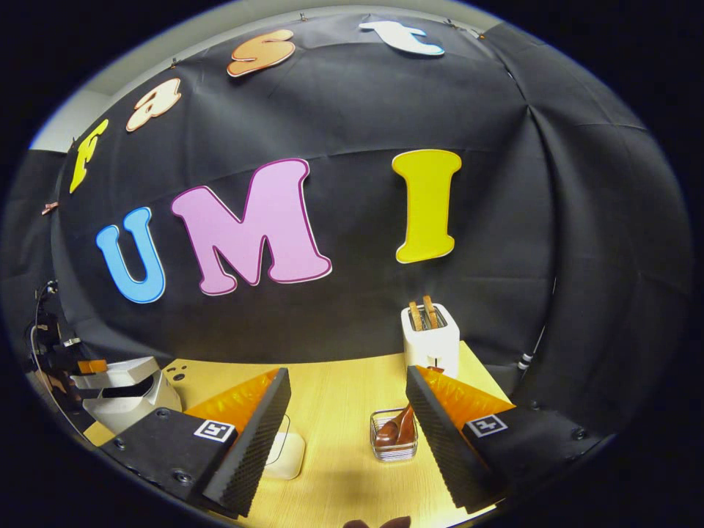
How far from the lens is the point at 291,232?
48.1 cm

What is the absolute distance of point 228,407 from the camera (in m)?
0.08

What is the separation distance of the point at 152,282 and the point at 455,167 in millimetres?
872

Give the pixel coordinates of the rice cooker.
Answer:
(125,392)

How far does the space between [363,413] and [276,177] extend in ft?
1.98

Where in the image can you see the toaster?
(431, 340)

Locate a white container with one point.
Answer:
(288,454)

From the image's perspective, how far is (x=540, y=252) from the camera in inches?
19.21

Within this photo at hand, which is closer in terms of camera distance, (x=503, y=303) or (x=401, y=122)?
(x=401, y=122)

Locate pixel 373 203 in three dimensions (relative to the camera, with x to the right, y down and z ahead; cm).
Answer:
(4.7, -14.7, 48.8)

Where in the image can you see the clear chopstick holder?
[394,444]

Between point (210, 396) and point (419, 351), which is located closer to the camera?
point (419, 351)

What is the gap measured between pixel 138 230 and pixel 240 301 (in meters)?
0.38

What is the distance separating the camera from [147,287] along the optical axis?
1.639 ft

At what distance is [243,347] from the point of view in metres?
0.63

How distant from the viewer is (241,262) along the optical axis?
1.623 ft

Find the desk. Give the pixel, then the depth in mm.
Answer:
(337, 411), 435 mm

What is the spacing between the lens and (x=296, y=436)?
1.078ft

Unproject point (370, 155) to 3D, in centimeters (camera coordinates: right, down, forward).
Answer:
(4.2, -26.0, 45.0)

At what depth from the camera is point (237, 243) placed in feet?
1.56

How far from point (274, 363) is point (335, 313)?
1.011 ft
